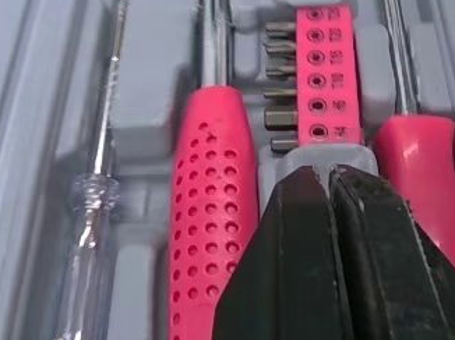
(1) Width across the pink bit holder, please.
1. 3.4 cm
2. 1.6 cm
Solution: 2. 1.6 cm
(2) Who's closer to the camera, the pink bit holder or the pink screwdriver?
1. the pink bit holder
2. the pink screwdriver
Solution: 2. the pink screwdriver
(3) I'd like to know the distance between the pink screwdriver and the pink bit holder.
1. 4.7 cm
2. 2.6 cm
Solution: 1. 4.7 cm
